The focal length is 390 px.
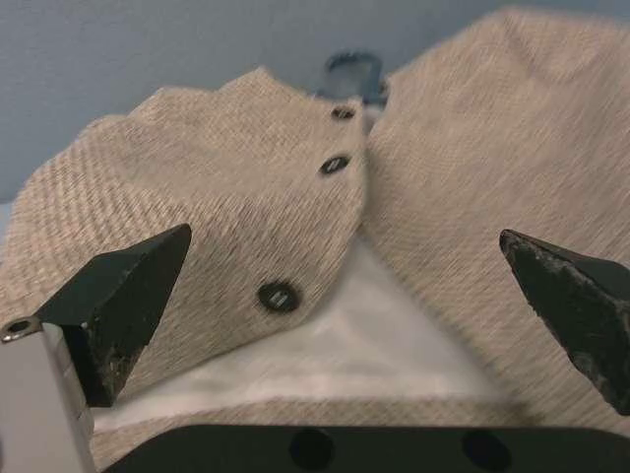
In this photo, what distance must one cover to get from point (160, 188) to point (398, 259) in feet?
0.422

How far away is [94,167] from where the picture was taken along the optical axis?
180 mm

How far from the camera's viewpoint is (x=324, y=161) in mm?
242

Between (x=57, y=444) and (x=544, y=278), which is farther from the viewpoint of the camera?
(x=544, y=278)

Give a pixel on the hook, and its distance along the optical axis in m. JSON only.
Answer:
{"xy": [354, 72], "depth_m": 0.353}

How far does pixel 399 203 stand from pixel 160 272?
0.169 metres

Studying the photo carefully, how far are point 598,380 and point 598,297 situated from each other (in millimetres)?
18

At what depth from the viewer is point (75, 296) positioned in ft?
0.270

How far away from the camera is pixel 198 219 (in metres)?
0.166

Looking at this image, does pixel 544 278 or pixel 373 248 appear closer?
pixel 544 278

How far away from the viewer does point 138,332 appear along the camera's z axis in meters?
0.094

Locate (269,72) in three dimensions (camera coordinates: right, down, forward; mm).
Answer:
(-42, -152, 348)

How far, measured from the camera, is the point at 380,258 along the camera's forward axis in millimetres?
222

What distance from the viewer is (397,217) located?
236 mm

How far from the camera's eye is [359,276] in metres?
0.211

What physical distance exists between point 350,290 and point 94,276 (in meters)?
0.135

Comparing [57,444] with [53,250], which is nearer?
[57,444]

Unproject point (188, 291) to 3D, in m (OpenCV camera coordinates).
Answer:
(-0.055, 0.021, 0.168)
